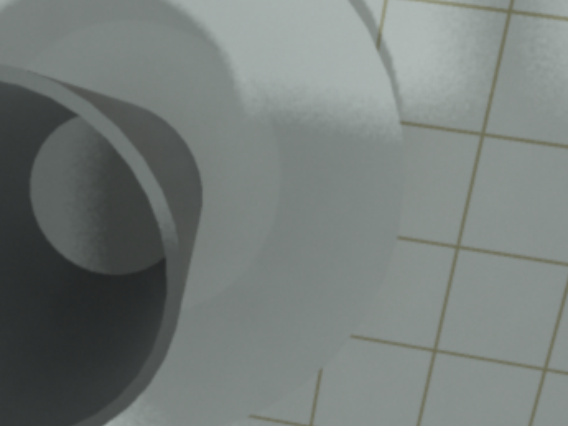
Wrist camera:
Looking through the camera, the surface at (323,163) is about 217 mm away.
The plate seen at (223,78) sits 221 mm from the camera.
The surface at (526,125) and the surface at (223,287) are 101 mm apart.
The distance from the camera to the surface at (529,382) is 238 mm.
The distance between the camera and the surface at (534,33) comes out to 218 mm.
